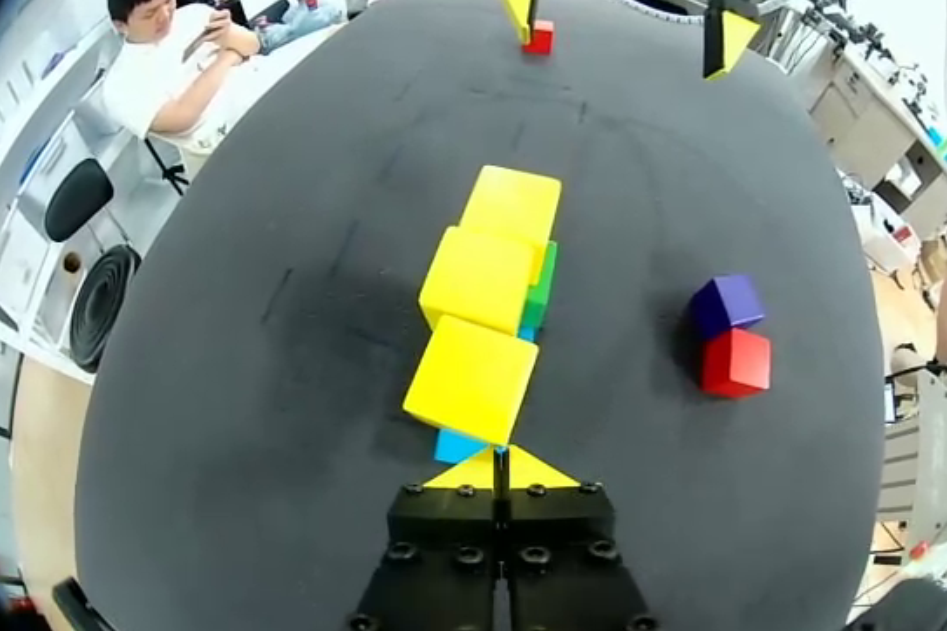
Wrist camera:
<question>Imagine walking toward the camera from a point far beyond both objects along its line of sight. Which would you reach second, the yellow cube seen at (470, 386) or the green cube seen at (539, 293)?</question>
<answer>the yellow cube</answer>
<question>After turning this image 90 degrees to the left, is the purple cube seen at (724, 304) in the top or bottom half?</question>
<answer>top</answer>
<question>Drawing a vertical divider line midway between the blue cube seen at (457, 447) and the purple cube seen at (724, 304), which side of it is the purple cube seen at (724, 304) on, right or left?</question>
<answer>right</answer>
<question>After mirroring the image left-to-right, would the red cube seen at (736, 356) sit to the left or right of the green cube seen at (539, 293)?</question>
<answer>left</answer>
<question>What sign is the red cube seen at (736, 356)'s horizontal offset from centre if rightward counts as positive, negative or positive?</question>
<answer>positive</answer>
